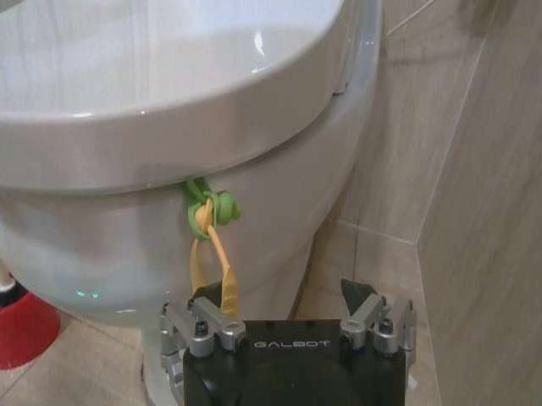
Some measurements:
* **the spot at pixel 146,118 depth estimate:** 16.4 cm
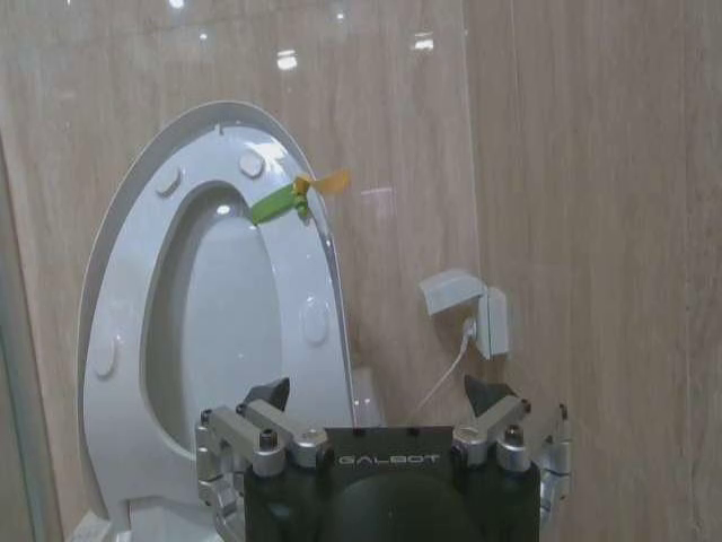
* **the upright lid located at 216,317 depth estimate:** 57.2 cm
